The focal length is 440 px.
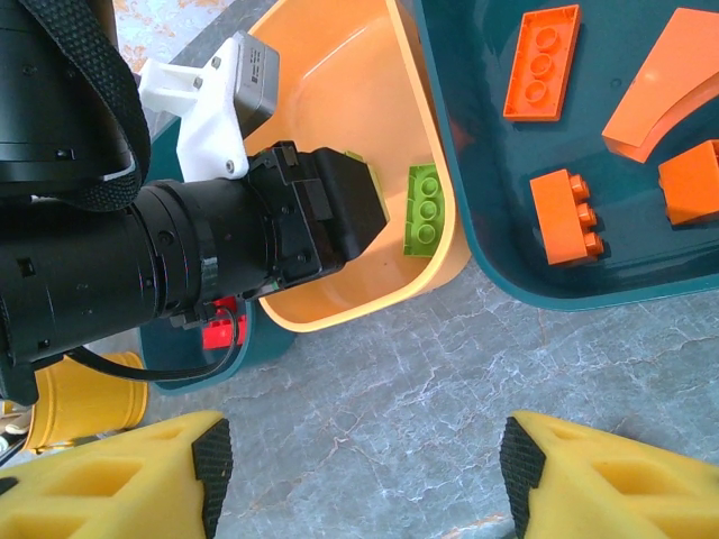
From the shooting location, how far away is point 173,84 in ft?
0.74

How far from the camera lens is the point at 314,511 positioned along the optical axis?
35.6cm

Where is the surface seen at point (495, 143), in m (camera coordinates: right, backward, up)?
(0.083, -0.275, 0.077)

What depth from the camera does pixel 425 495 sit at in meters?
0.30

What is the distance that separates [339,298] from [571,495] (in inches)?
11.34

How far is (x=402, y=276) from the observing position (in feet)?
1.04

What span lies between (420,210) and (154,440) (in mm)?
248

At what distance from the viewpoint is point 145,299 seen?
0.16m

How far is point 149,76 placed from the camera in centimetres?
22.3

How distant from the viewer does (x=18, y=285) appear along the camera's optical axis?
13.1 centimetres

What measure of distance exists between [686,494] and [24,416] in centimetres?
54.8

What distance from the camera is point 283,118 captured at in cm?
39.0

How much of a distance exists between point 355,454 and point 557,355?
0.17 meters

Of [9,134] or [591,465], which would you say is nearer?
[591,465]

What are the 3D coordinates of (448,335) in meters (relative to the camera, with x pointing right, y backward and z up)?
(0.057, -0.298, -0.047)

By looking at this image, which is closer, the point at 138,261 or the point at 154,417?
the point at 138,261

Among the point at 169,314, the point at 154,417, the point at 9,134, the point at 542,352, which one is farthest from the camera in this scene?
the point at 154,417

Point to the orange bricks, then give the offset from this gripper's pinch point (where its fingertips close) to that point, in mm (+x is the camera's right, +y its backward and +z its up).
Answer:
[560, 216], offset (102, -134, 61)
